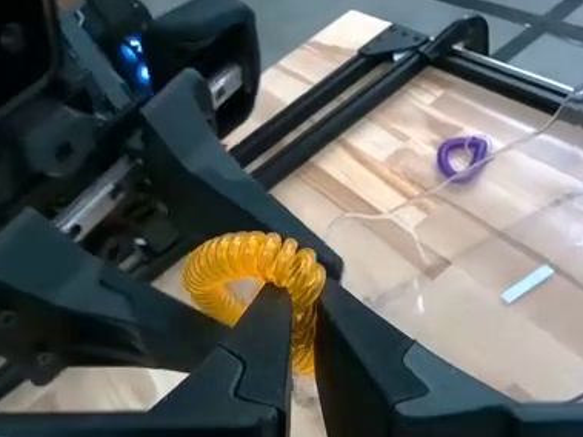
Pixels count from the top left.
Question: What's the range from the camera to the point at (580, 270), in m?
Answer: 0.395 m

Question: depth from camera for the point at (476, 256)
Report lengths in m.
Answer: 0.428 m

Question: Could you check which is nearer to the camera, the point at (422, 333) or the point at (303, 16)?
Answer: the point at (422, 333)

